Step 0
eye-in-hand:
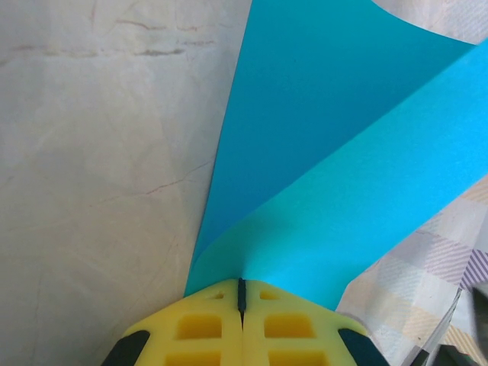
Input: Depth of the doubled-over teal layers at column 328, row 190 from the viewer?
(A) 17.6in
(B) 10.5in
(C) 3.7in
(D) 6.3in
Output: (C) 3.7in
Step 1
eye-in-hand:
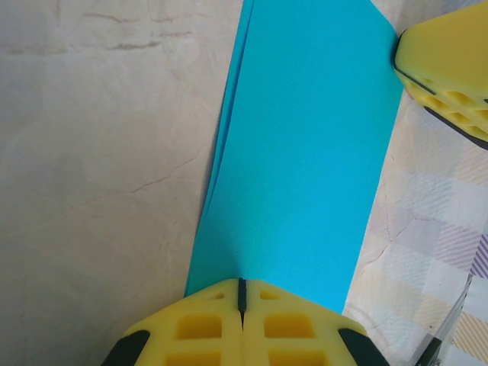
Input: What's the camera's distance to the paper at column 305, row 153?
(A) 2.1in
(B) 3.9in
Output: (B) 3.9in
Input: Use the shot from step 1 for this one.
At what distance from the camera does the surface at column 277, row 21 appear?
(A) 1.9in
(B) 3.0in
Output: (B) 3.0in
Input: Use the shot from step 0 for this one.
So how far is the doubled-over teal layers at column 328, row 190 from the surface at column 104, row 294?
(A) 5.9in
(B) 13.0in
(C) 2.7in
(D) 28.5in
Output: (C) 2.7in
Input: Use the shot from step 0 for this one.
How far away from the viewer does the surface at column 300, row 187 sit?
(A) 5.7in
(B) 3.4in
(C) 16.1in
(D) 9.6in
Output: (B) 3.4in
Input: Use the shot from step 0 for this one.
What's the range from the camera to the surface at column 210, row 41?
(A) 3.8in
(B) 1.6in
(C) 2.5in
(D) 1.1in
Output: (C) 2.5in
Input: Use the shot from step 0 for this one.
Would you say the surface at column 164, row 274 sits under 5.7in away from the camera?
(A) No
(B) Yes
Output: (B) Yes
